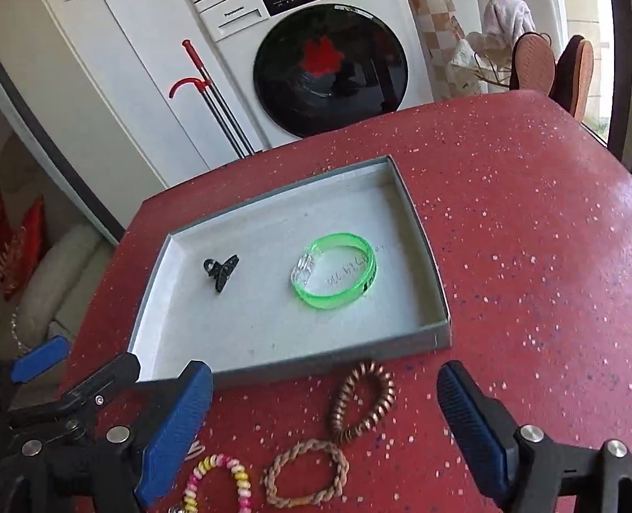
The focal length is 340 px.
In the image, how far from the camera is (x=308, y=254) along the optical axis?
0.310 metres

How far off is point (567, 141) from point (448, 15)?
85.0 cm

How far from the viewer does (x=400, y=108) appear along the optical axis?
40.90 inches

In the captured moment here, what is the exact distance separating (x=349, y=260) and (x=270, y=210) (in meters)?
0.128

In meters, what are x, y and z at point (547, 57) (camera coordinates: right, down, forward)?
(0.474, -0.426, 0.476)

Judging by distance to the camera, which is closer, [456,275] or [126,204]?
[456,275]

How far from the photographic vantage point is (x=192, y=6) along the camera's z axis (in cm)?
77.6

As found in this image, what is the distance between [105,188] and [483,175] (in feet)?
3.438

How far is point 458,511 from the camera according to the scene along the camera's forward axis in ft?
0.460

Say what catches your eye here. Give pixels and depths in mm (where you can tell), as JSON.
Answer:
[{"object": "green bangle", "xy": [335, 269]}, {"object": "copper spiral tie", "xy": [363, 402]}, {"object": "red table", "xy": [577, 287], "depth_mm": 200}, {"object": "grey tray", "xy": [433, 336], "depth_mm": 202}, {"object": "pink-and-yellow bead bracelet", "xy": [218, 499]}]

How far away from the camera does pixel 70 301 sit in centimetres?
87.4

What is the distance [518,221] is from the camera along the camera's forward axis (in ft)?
0.862

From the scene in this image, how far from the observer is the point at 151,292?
34.5 cm

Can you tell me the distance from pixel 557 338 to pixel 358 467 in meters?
0.164

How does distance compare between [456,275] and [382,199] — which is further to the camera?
[382,199]

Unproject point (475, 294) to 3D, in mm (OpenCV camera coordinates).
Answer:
(122, 28, 235)

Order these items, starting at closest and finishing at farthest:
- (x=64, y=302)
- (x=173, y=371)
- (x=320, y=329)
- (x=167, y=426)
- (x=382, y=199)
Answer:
(x=167, y=426) → (x=320, y=329) → (x=173, y=371) → (x=382, y=199) → (x=64, y=302)

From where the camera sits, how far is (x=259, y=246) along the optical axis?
36.1 cm
